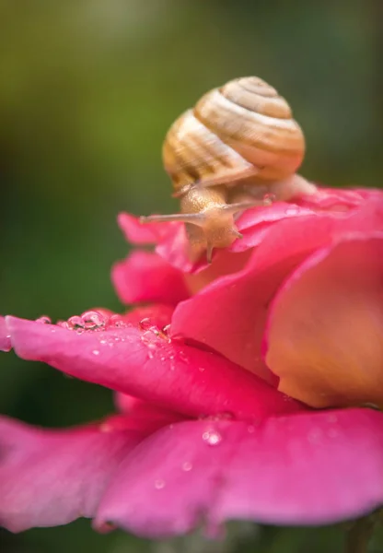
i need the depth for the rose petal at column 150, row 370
approx. 0.110 metres

